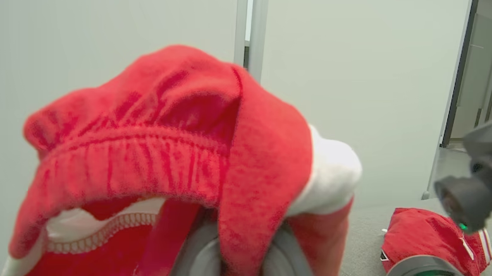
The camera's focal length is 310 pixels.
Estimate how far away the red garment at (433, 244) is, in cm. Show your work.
Physical size ≈ 16.1 cm
Edge pixels: (384, 237), (491, 254)
Size in the image = √((491 - 384)² + (254 - 237)²) = 108 px
Depth = focal length · physical size / size in the image = 310 · 16.1 / 108 = 46.2 cm
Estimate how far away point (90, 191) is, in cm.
7.7
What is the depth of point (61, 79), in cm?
62.4
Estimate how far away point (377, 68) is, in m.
1.07
